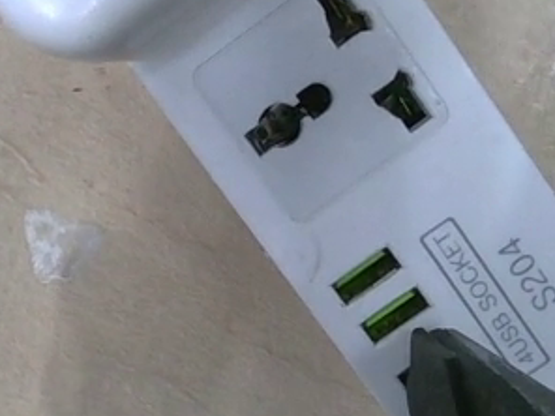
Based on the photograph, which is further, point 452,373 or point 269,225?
point 269,225

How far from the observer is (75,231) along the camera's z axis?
6.95 inches

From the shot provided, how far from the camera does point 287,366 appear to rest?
0.183 m

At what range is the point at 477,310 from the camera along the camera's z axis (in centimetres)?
14.8

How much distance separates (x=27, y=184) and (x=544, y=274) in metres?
0.108

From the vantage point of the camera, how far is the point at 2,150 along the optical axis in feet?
0.568

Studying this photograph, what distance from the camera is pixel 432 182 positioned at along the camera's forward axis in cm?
14.4

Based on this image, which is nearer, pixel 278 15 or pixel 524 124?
pixel 278 15

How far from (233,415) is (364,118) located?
0.080 m

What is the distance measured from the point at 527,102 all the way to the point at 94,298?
0.342ft

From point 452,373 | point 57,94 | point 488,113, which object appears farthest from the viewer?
point 57,94

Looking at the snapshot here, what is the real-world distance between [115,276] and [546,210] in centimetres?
9.1

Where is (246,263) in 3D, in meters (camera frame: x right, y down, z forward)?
(-0.007, 0.012, 0.179)

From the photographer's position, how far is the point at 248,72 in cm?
14.0

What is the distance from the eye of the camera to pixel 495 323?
14.9cm

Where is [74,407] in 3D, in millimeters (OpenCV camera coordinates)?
(-47, 46, 183)

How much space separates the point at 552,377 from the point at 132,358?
89mm

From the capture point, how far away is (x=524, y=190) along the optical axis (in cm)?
14.5

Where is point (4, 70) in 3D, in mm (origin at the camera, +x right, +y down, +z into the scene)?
(-59, -30, 170)

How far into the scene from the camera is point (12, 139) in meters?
0.173

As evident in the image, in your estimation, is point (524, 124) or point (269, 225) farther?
point (524, 124)

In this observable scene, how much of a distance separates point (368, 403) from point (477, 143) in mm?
72

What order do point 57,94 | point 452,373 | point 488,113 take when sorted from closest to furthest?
point 452,373
point 488,113
point 57,94
